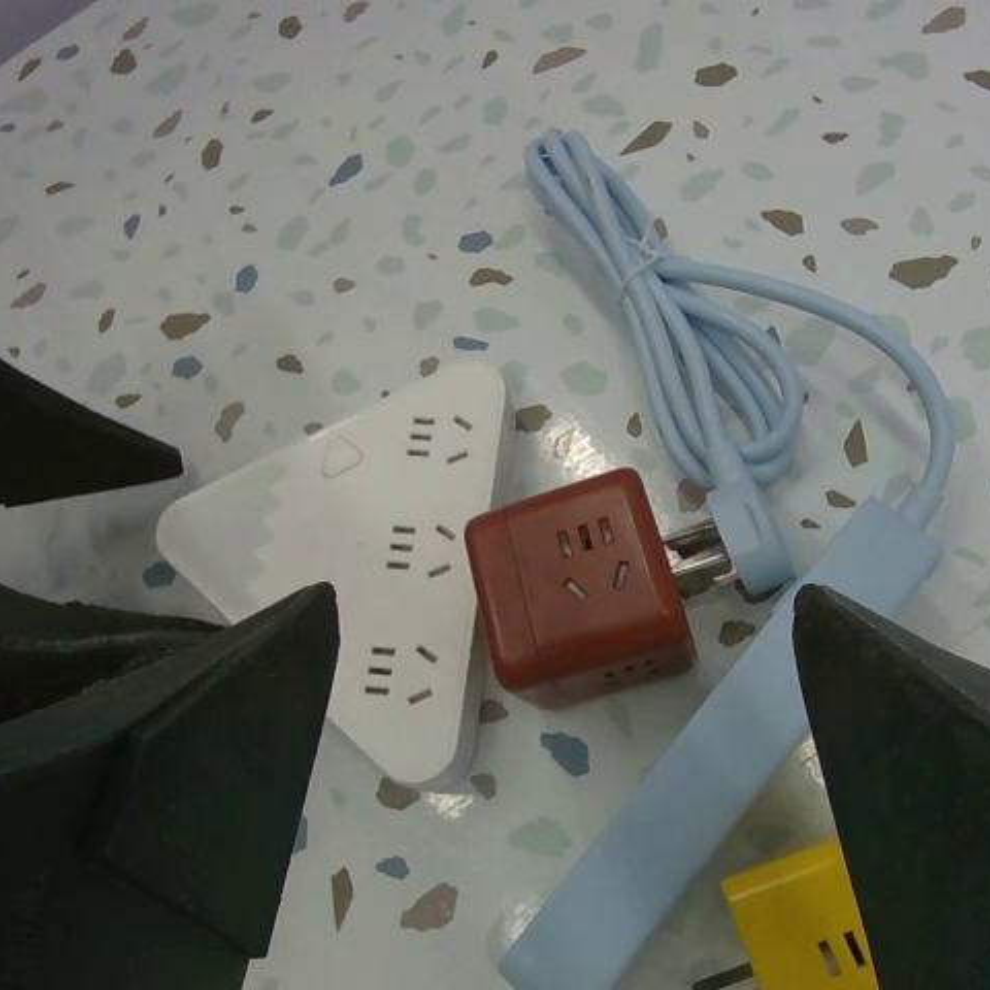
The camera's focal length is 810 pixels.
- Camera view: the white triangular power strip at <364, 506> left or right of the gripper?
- Left.
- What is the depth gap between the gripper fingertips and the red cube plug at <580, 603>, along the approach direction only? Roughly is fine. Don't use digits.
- Four centimetres.
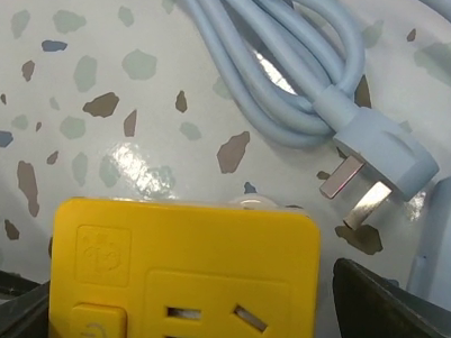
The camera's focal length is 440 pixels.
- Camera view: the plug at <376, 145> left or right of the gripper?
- Right.
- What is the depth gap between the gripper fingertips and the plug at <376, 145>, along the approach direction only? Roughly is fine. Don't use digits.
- Three centimetres.
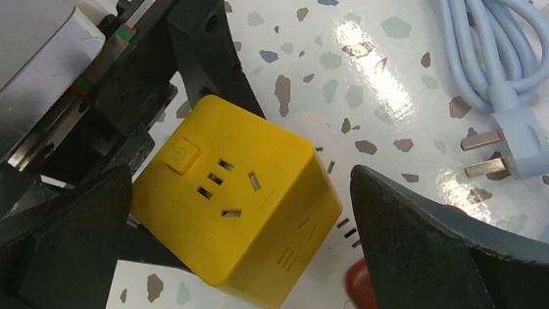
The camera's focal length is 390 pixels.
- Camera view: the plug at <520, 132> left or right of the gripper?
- Right.
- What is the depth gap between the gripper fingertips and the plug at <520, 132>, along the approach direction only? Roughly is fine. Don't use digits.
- Three centimetres.
